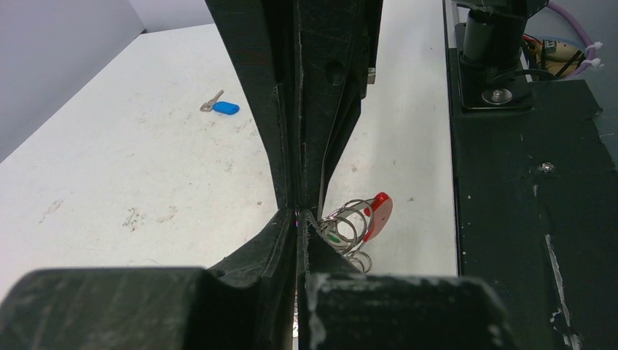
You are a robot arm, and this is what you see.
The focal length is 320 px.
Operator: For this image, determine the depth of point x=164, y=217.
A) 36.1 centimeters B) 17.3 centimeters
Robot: A)
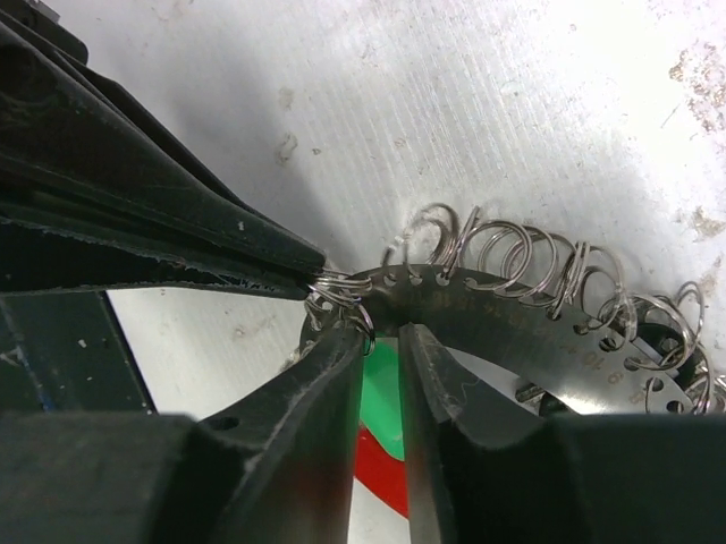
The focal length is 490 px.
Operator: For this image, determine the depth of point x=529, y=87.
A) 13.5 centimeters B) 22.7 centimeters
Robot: A)
